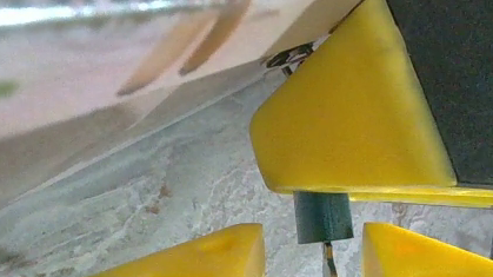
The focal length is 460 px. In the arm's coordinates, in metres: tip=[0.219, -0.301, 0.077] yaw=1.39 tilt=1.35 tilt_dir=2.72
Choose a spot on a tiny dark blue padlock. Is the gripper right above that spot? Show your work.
Tiny dark blue padlock: pixel (324, 215)
Spot straight below the gripper: (312, 247)
Error right in the picture ≈ 0.004 m
Error up in the picture ≈ 0.009 m
Picture right, in the arm's axes = (cos(yaw), sin(yaw)) = (cos(1.39), sin(1.39)) = (0.180, 0.984)
Picture up, in the arm's axes = (-sin(yaw), cos(yaw)) = (-0.984, 0.180)
Move = error right · picture right + error up · picture up = 0.004 · (0.180, 0.984) + 0.009 · (-0.984, 0.180) = (-0.008, 0.006) m
New position = tip + move = (0.219, -0.301) + (-0.008, 0.006) = (0.211, -0.295) m
Length of the move = √((-0.008)² + 0.006²) = 0.010 m
Lined up (within 0.02 m)? 0.010 < 0.02, so yes
